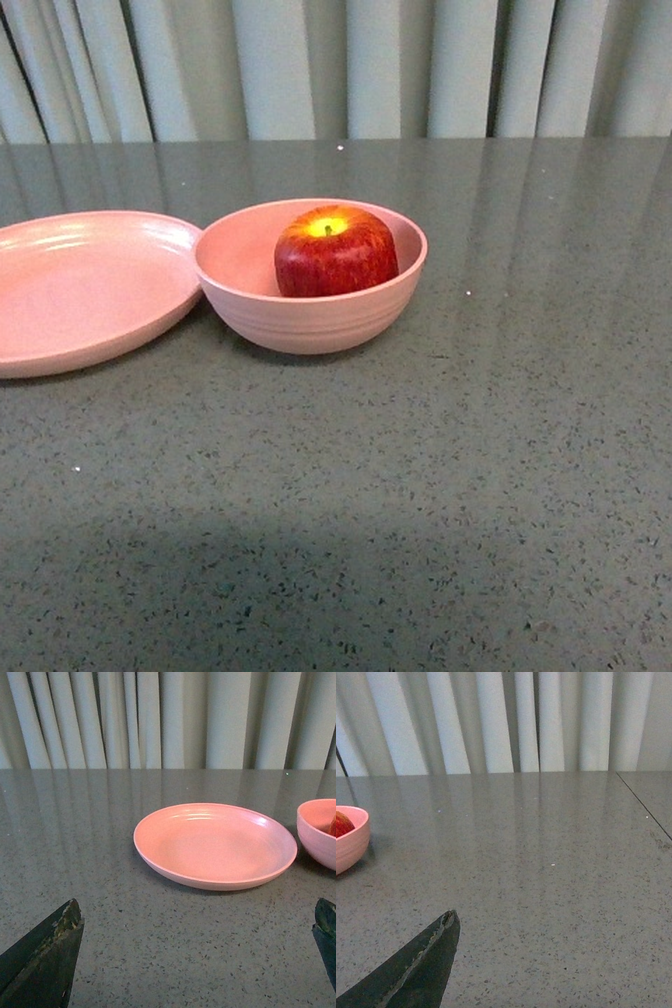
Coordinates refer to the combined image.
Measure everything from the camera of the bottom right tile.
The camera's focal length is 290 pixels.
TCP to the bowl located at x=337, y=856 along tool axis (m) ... 0.18
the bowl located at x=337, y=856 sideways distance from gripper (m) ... left by 0.22
